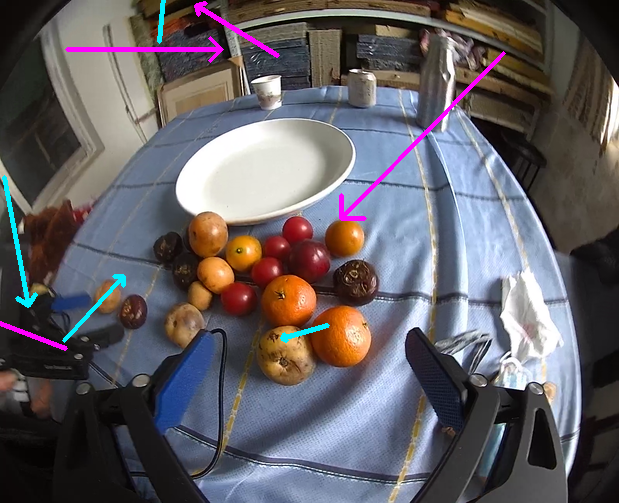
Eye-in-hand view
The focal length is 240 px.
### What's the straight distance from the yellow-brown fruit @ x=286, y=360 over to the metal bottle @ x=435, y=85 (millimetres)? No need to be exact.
494

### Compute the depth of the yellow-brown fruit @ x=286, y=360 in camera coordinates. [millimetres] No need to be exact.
158

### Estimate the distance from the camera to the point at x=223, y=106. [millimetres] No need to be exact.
567

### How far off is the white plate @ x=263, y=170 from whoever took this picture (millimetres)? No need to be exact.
325

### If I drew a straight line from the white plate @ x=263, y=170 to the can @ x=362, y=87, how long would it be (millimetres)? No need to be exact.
318

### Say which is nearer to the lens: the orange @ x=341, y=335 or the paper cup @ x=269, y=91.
orange

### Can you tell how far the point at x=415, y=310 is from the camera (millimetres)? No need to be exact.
195

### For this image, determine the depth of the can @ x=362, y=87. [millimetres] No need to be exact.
408

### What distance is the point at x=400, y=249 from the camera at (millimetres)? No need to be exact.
237

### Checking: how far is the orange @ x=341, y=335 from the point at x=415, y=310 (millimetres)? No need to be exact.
84

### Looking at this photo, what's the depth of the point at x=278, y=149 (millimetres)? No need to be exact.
354

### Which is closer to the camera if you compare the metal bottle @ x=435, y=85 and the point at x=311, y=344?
point at x=311, y=344

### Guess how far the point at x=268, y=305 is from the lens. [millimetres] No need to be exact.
183

